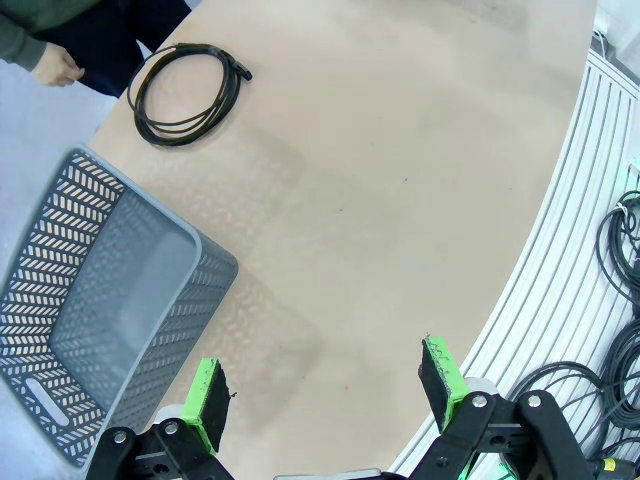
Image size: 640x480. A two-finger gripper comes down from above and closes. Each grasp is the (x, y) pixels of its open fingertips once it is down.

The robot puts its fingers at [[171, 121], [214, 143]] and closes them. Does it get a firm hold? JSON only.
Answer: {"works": false, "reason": "slips"}

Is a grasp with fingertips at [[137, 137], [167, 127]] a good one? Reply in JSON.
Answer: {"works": false, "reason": "finger_hits_object"}

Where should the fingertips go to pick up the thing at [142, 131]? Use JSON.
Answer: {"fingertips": [[131, 132], [154, 112]]}

